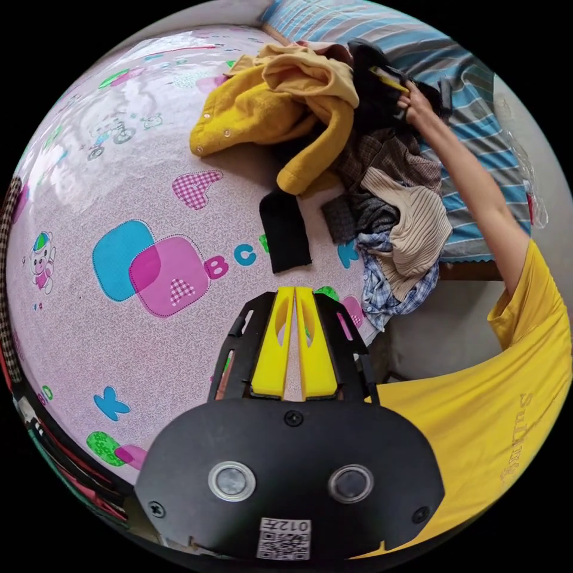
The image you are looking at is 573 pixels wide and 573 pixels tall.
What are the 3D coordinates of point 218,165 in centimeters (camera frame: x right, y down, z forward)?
(-15.3, -26.9, 27.9)

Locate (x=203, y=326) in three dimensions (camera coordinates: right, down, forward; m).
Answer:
(-0.165, 0.065, 0.292)

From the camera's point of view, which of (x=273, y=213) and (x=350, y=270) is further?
(x=350, y=270)

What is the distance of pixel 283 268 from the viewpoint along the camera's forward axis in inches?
14.19

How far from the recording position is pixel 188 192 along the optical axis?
0.257 m

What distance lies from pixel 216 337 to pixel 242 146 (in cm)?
43.2

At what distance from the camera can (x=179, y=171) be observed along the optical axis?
0.791 ft

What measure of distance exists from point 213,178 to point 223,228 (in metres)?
0.113

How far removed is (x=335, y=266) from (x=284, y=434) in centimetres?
43.6

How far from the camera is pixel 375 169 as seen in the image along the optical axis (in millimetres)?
376

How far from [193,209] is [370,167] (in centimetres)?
48.3

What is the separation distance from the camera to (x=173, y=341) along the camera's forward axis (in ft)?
0.863

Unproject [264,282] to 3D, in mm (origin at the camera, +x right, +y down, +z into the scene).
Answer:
(-53, -21, 348)

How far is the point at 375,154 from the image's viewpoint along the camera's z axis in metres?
0.372

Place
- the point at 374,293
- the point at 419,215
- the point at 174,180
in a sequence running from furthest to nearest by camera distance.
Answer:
the point at 374,293 > the point at 419,215 > the point at 174,180

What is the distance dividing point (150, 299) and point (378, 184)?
62.6 cm

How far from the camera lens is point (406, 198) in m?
0.367

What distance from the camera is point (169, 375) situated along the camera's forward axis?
0.257 metres

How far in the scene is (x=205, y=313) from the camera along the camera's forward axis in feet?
0.963

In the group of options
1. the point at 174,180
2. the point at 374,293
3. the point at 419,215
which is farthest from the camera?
the point at 374,293

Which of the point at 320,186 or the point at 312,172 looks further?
the point at 320,186

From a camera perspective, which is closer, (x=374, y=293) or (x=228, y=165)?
(x=228, y=165)

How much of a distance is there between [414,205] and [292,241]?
36.7 cm
